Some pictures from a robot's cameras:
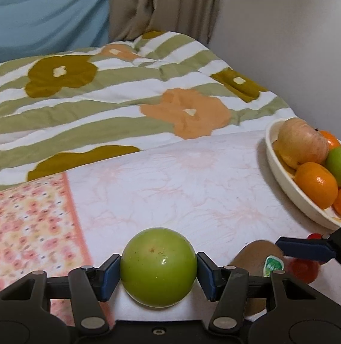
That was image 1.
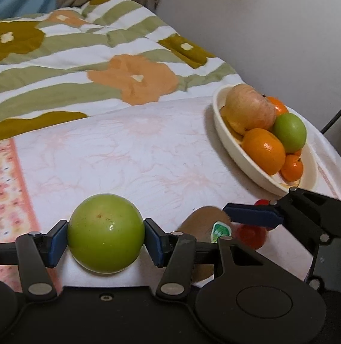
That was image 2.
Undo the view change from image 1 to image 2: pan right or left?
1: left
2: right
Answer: 1
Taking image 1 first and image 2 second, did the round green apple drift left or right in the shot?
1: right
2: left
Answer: 2
